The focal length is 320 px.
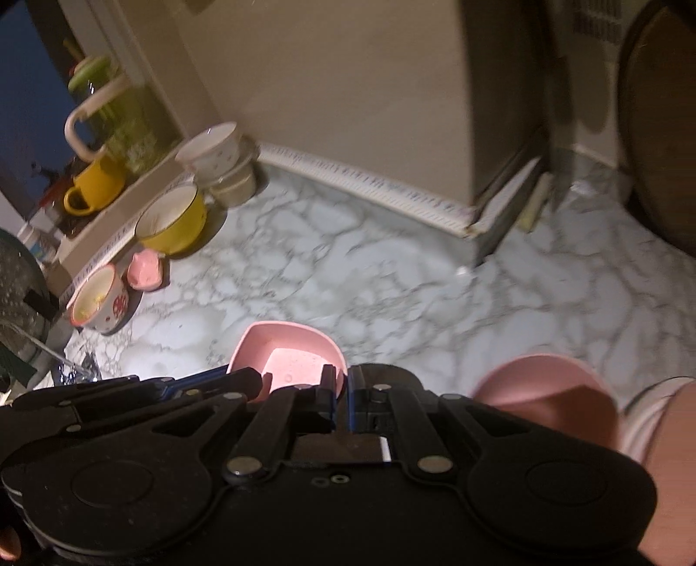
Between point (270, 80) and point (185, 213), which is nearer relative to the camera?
point (270, 80)

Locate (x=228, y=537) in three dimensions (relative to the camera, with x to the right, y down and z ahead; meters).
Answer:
(-0.018, 0.037, 0.038)

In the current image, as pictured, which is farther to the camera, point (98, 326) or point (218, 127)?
point (218, 127)

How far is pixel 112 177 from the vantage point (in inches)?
17.02

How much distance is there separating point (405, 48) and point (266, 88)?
0.236m

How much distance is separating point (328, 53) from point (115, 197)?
45.0 centimetres

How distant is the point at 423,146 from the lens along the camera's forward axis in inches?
10.55

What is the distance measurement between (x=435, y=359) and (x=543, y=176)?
1.003 ft

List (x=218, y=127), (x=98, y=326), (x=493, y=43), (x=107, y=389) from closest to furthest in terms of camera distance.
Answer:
(x=107, y=389) → (x=493, y=43) → (x=98, y=326) → (x=218, y=127)

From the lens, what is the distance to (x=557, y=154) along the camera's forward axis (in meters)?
0.302

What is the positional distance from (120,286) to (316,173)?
0.352 metres

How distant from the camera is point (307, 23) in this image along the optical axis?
226mm

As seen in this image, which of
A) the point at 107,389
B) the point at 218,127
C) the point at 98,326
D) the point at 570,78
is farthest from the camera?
the point at 218,127

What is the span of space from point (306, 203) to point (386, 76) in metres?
0.267

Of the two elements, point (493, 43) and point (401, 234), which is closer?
point (493, 43)

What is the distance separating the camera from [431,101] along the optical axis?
0.221 m

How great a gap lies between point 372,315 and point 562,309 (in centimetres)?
20.3

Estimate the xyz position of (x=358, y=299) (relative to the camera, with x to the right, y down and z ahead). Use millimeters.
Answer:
(18, 4, 351)

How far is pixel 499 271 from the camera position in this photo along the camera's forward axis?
1.062ft

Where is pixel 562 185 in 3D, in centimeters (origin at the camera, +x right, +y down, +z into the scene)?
(29.3, -14.6, 34.0)

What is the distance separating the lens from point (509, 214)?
0.328 metres

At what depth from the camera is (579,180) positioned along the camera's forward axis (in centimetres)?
35.8

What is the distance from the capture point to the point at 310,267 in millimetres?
397
